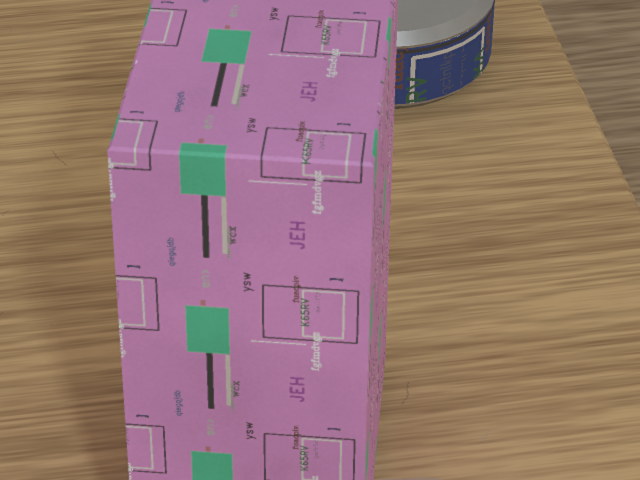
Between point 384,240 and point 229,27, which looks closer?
point 229,27

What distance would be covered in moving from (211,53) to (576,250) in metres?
0.231

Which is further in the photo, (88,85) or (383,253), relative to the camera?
(88,85)

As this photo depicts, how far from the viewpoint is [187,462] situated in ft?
1.916

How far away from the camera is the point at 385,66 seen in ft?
1.807

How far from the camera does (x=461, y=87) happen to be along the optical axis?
815 mm

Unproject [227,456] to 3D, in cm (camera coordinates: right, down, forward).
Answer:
(-2.5, 5.9, 58.1)

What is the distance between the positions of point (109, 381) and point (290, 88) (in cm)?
18.1

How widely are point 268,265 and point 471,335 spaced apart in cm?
18.4

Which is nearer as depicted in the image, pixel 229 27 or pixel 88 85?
pixel 229 27

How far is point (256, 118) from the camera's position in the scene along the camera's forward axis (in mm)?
531

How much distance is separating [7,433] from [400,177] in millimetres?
187

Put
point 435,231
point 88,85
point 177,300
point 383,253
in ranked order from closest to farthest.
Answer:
point 177,300 → point 383,253 → point 435,231 → point 88,85

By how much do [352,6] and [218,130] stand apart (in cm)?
6.7

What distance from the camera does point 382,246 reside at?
60.7 cm

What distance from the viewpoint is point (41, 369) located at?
69.4 centimetres

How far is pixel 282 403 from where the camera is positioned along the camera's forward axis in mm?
567

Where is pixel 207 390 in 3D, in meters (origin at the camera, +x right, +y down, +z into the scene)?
(-0.030, 0.040, 0.567)

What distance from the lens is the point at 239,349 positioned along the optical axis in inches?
21.92

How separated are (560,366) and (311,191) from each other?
0.655ft

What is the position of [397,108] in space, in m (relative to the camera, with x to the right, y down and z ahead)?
(0.030, -0.050, 0.812)

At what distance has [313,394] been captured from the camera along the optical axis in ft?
1.851

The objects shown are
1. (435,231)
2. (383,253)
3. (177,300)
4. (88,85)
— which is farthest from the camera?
(88,85)
